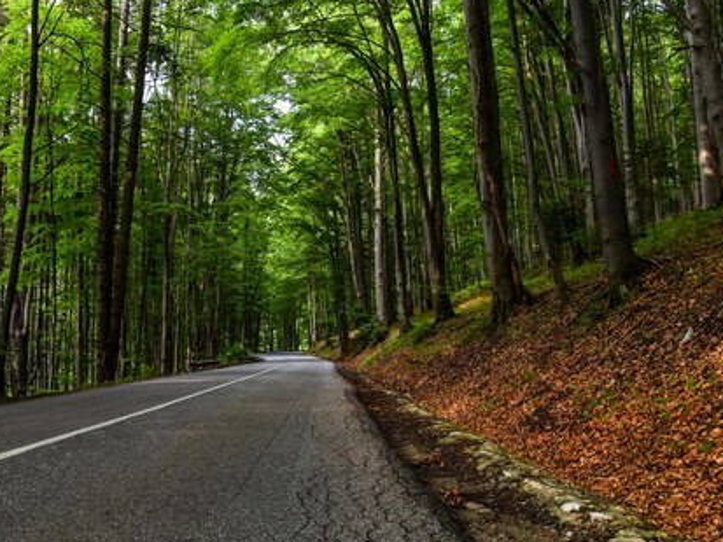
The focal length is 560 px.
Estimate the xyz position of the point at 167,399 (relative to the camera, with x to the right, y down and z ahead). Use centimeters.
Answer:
(-344, 227, 939)

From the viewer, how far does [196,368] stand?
26.6 m

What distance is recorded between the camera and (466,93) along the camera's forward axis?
20579 millimetres

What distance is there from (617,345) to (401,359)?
984cm

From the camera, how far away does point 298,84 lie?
20449 millimetres

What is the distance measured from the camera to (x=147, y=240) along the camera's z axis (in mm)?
24820

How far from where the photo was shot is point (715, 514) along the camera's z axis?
3.27 metres

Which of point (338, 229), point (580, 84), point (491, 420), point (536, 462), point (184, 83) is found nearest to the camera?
point (536, 462)

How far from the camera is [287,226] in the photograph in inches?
1229

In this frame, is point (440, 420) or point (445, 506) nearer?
point (445, 506)

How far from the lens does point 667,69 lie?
97.2 feet

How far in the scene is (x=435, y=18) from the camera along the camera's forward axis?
17240 millimetres

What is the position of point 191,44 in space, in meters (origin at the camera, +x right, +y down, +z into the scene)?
(-7.60, -10.05, 24.56)

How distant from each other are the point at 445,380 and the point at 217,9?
14.6 m

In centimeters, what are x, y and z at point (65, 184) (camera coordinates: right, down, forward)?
(-1036, -305, 1853)

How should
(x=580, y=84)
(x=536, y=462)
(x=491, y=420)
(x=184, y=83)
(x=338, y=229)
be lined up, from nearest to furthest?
(x=536, y=462) → (x=491, y=420) → (x=580, y=84) → (x=184, y=83) → (x=338, y=229)

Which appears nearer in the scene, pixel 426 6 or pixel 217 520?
pixel 217 520

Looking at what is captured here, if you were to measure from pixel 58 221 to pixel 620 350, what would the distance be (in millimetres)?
18072

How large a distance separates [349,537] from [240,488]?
1082 mm

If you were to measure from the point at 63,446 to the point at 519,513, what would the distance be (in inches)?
150

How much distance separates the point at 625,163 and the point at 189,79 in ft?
55.3

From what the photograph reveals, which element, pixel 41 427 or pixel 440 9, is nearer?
pixel 41 427

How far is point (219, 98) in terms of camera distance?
1000 inches
